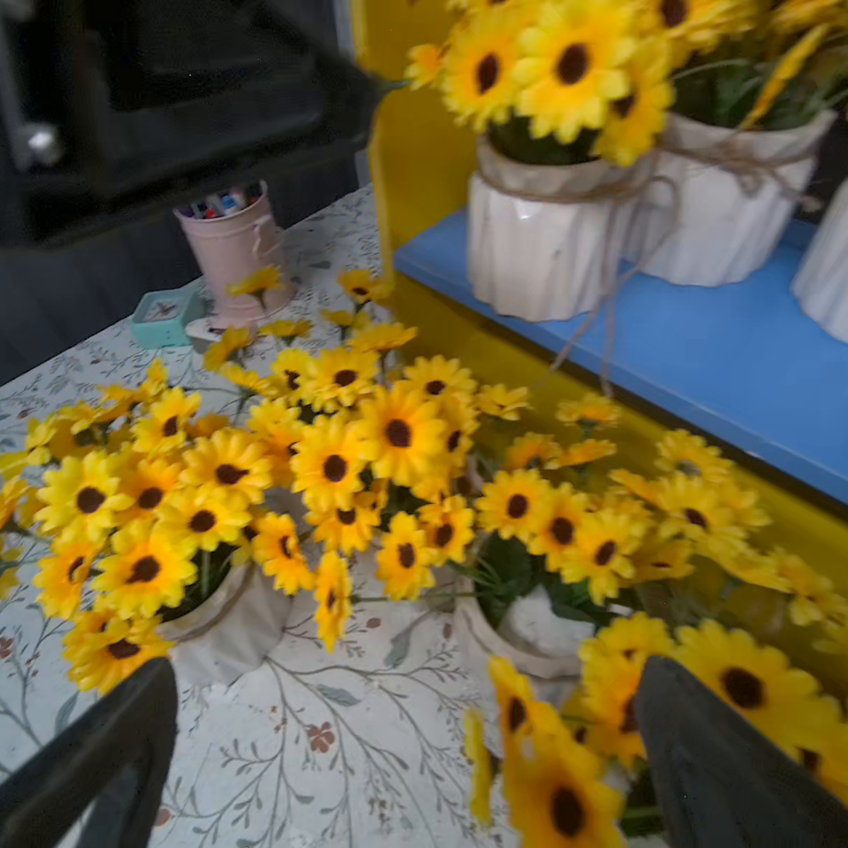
The distance from the camera to the sunflower at pixel (141,581) comes out to 19.6 centimetres.
The sunflower at pixel (141,581) measures 3.4 centimetres across.
